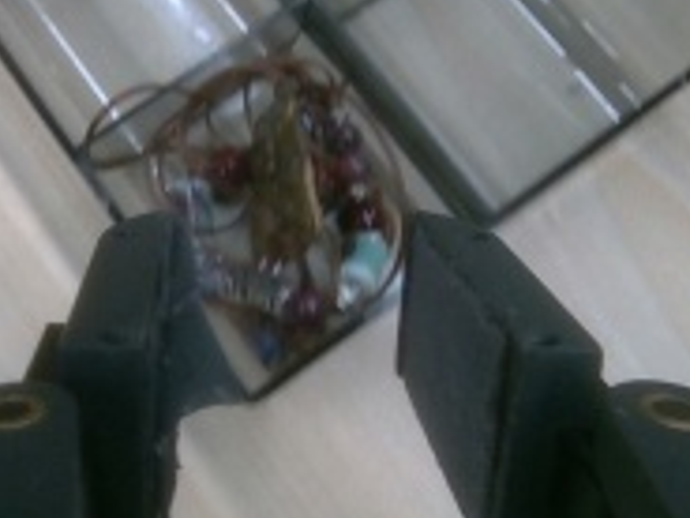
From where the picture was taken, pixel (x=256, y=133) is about 17.5 centimeters away.
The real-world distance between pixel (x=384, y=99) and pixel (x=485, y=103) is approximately 2.4 centimeters.
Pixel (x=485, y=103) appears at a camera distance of 19.8 centimeters.
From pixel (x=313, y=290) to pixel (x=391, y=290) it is 3.3 centimeters.
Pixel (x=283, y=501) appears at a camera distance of 17.6 centimeters.
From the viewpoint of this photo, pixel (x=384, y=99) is 19.4 centimeters away.
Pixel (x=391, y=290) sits 18.5 centimeters from the camera.
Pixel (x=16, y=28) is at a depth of 18.8 centimeters.
